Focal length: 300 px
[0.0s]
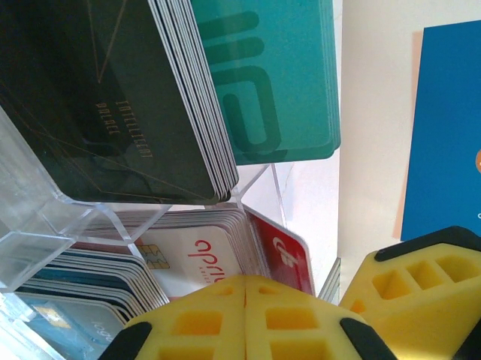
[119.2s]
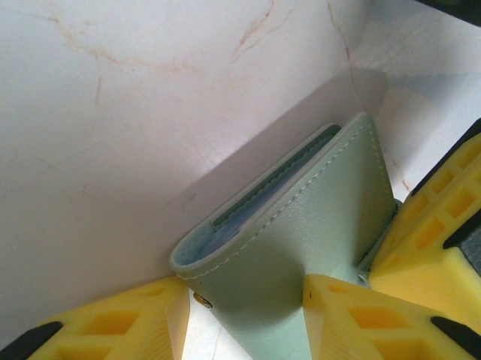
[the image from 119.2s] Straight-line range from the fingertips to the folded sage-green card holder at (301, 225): 0.027 m.
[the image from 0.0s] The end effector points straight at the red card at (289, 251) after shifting 0.012 m right and 0.019 m up.
